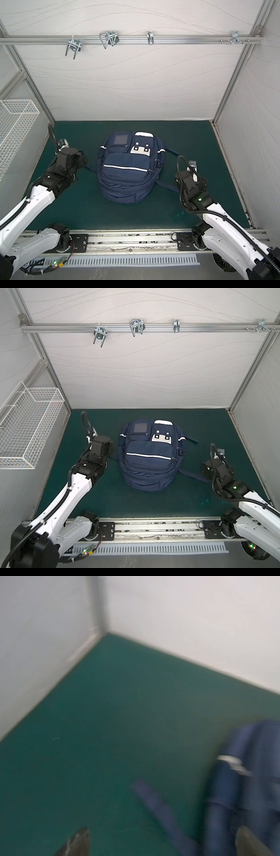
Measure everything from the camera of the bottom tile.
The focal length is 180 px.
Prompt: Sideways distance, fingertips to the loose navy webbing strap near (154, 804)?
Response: Compared with the fingertips, the loose navy webbing strap near (154, 804) sits off to the side by 13 mm to the left.

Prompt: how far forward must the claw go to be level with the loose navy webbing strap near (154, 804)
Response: Moving straight along its axis, the tool tip reaches the level of the loose navy webbing strap near (154, 804) after 150 mm.

